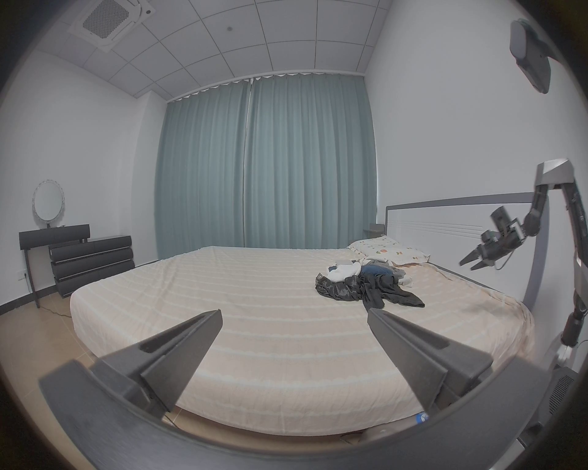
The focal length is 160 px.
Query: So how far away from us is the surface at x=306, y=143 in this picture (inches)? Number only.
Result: 72.8
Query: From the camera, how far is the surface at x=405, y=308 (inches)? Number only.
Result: 19.0
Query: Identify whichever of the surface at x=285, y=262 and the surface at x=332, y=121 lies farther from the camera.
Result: surface at x=332, y=121
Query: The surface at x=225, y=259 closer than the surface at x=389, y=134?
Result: Yes
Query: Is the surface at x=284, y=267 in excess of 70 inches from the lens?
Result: No
